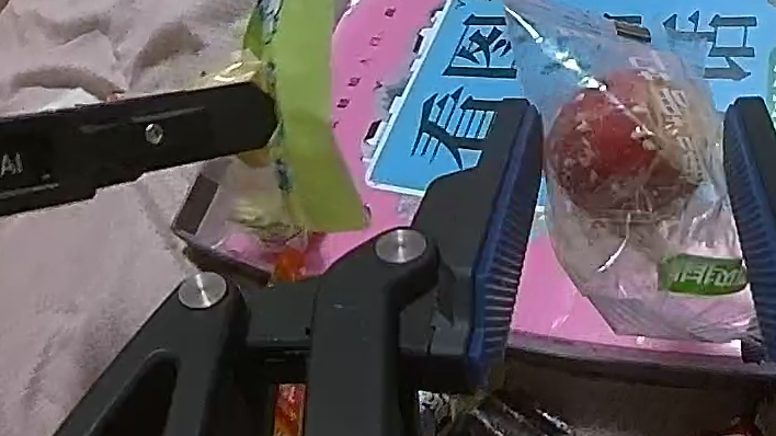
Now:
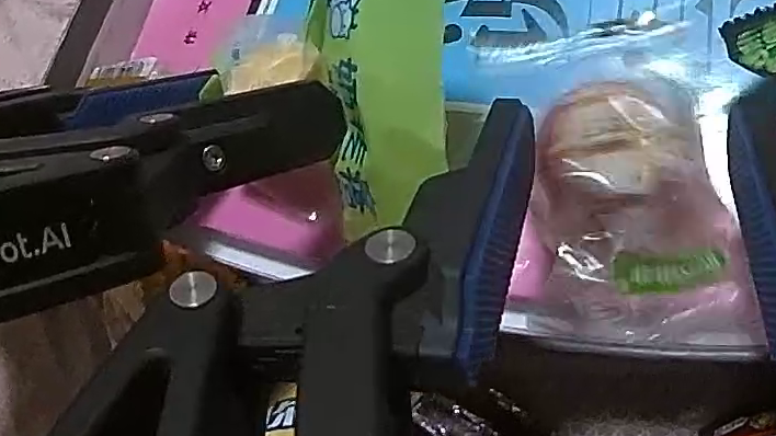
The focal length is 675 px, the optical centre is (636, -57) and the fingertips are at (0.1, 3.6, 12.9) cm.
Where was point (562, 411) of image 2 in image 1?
[583, 423]
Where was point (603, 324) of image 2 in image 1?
[610, 346]
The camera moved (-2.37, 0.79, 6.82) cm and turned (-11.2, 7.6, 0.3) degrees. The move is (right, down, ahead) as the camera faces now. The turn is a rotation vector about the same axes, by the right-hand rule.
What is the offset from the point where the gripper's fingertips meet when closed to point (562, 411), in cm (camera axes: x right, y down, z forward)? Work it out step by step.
Same point in image 1: (583, 423)
Lens distortion: too large to triangulate
Depth ≈ 12.3 cm
Right of the camera ≈ -1.6 cm
Down from the camera ≈ 10.4 cm
From the fingertips = (right, down, depth) − fingertips = (-1.6, 10.4, 12.3) − (0.1, 3.6, 12.9) = (-1.7, 6.8, -0.6) cm
Would the fingertips close on that exact spot? no
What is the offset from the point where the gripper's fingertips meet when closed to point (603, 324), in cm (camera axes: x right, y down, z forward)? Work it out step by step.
Same point in image 1: (610, 346)
Lens distortion: too large to triangulate
Depth ≈ 11.2 cm
Right of the camera ≈ -0.6 cm
Down from the camera ≈ 7.2 cm
From the fingertips = (right, down, depth) − fingertips = (-0.6, 7.2, 11.2) − (0.1, 3.6, 12.9) = (-0.7, 3.6, -1.7) cm
Would the fingertips close on that exact spot? no
